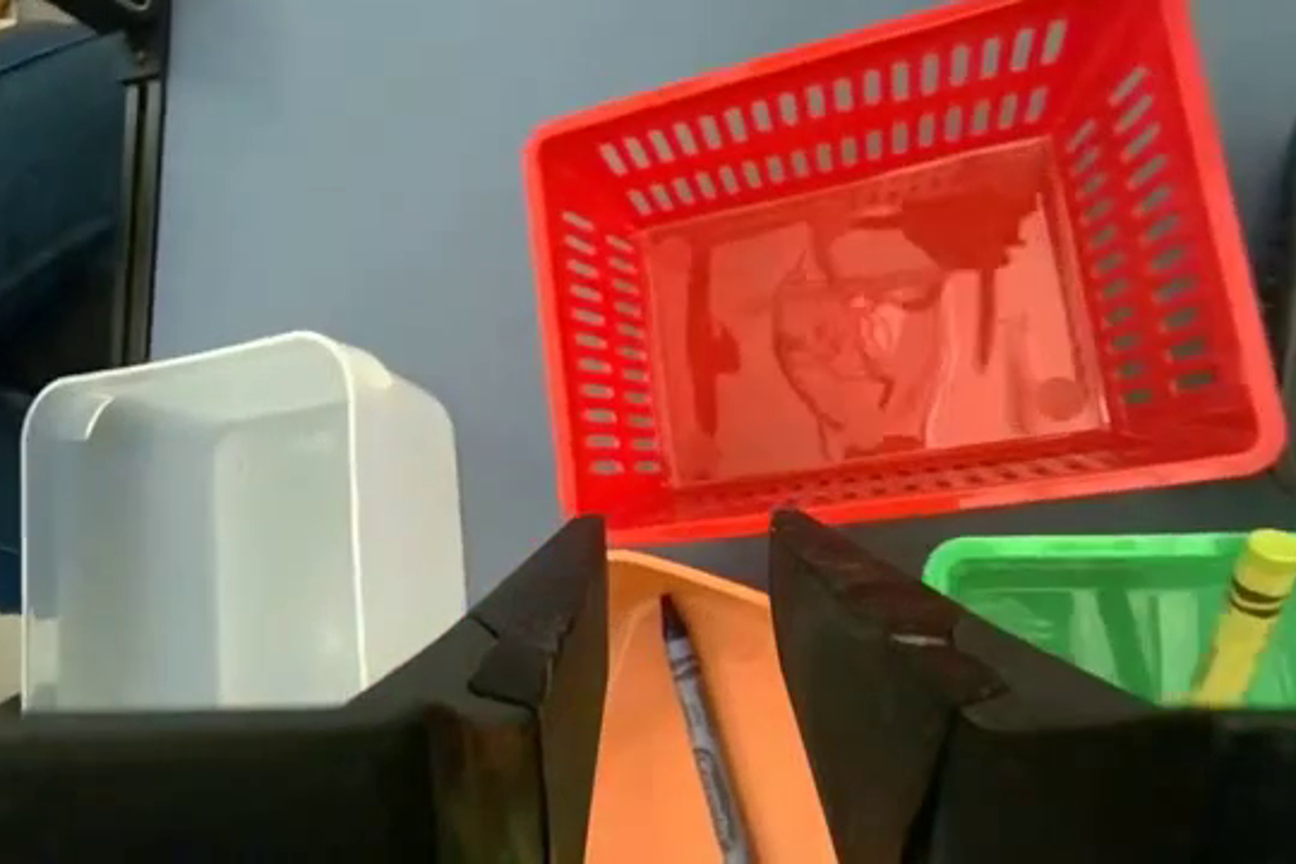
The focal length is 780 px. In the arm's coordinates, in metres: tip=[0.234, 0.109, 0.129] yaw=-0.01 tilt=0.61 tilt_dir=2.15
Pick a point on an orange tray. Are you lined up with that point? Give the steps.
Orange tray: pixel (651, 723)
Going straight down, the gripper lands at: (803, 548)
Error right in the picture: about -0.046 m
Error up in the picture: about -0.053 m
Picture right, in the arm's axes = (cos(yaw), sin(yaw)) = (cos(-0.01), sin(-0.01)) = (1.000, -0.010)
Picture up, in the arm's axes = (-sin(yaw), cos(yaw)) = (0.010, 1.000)
Move = error right * picture right + error up * picture up = -0.046 * (1.000, -0.010) + (-0.053) * (0.010, 1.000) = (-0.047, -0.053) m
Goal = tip + move = (0.234, 0.109) + (-0.047, -0.053) = (0.187, 0.056) m
Distance to move = sqrt((-0.047)^2 + (-0.053)^2) = 0.071 m
Lined up (within 0.02 m)? 0.071 >= 0.02, so no
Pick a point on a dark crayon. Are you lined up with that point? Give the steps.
Dark crayon: pixel (685, 685)
Going straight down, the gripper lands at: (803, 548)
Error right in the picture: about -0.035 m
Error up in the picture: about -0.040 m
Picture right, in the arm's axes = (cos(yaw), sin(yaw)) = (cos(-0.01), sin(-0.01)) = (1.000, -0.010)
Picture up, in the arm's axes = (-sin(yaw), cos(yaw)) = (0.010, 1.000)
Move = error right * picture right + error up * picture up = -0.035 * (1.000, -0.010) + (-0.040) * (0.010, 1.000) = (-0.035, -0.040) m
Goal = tip + move = (0.234, 0.109) + (-0.035, -0.040) = (0.199, 0.069) m
Distance to move = sqrt((-0.035)^2 + (-0.040)^2) = 0.053 m
Lined up (within 0.02 m)? 0.053 >= 0.02, so no
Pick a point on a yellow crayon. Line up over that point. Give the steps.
Yellow crayon: pixel (1251, 603)
Going straight down, the gripper lands at: (803, 548)
Error right in the picture: about 0.089 m
Error up in the picture: about -0.008 m
Picture right, in the arm's axes = (cos(yaw), sin(yaw)) = (cos(-0.01), sin(-0.01)) = (1.000, -0.010)
Picture up, in the arm's axes = (-sin(yaw), cos(yaw)) = (0.010, 1.000)
Move = error right * picture right + error up * picture up = 0.089 * (1.000, -0.010) + (-0.008) * (0.010, 1.000) = (0.089, -0.009) m
Goal = tip + move = (0.234, 0.109) + (0.089, -0.009) = (0.323, 0.100) m
Distance to move = sqrt(0.089^2 + (-0.009)^2) = 0.089 m
Already lined up (within 0.02 m)? 0.089 >= 0.02, so no
